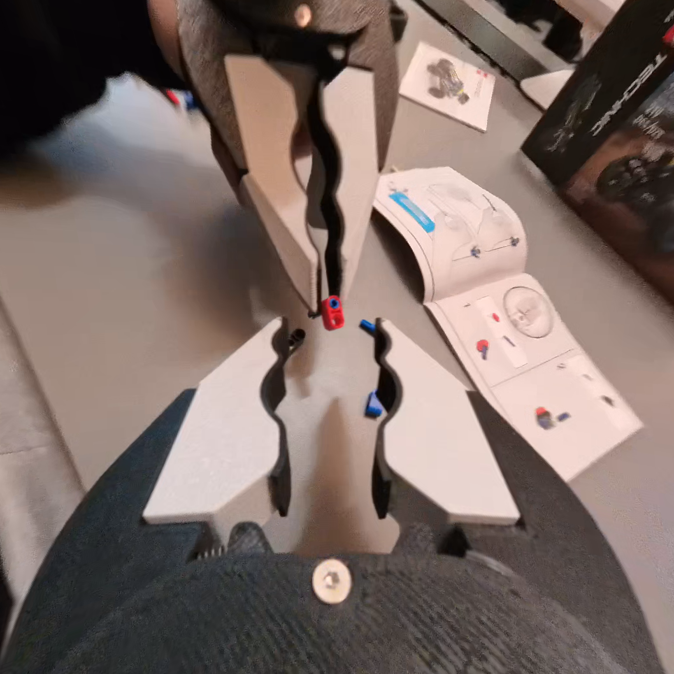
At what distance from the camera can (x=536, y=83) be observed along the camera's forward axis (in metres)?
0.467

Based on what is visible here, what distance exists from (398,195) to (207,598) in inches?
11.05

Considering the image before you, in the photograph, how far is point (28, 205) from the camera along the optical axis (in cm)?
20.0

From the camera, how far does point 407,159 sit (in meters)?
0.318

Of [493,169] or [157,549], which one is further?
[493,169]

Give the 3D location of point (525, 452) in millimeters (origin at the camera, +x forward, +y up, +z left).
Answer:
(74, -26, -42)

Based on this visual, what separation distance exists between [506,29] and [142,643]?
0.779 m

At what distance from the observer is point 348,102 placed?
0.147 meters

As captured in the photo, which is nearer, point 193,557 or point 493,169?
point 193,557

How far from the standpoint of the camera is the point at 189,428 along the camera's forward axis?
7.9 cm

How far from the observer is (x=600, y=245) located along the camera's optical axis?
32.6 cm

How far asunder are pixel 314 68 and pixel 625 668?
0.669ft

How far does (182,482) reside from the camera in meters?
0.066

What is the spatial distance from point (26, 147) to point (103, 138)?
46 mm

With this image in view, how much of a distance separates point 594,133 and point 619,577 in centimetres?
38.5

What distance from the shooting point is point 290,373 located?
0.190m

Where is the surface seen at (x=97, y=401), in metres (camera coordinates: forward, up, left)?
(0.159, -0.032, 0.118)

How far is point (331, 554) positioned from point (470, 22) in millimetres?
711

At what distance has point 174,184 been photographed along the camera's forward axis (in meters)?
0.235

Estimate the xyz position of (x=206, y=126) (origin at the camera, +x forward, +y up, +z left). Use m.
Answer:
(0.272, 0.167, 0.106)
